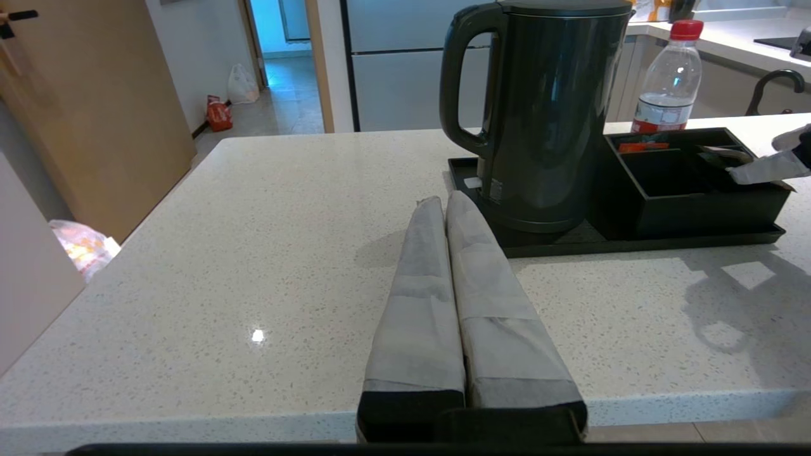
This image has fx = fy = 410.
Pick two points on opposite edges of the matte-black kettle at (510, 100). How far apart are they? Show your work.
Real size ≈ 18.2 cm
Opposite edges: (440, 85), (603, 122)
Apparent size = √((603 - 440)² + (122 - 85)²) = 167 px
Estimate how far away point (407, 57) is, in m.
1.846
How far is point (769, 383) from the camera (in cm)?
33.1
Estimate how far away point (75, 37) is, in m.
1.865
